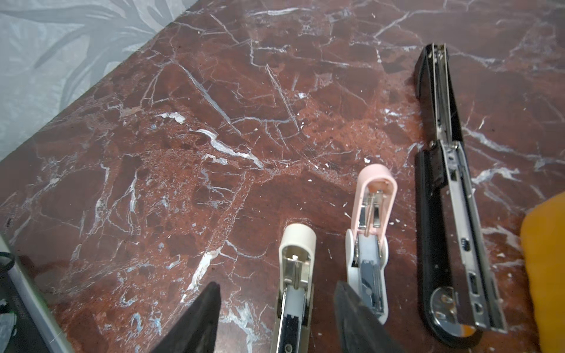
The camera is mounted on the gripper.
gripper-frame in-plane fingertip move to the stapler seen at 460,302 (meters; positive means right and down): +0.121, +0.038
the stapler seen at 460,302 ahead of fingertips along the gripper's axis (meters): 0.018
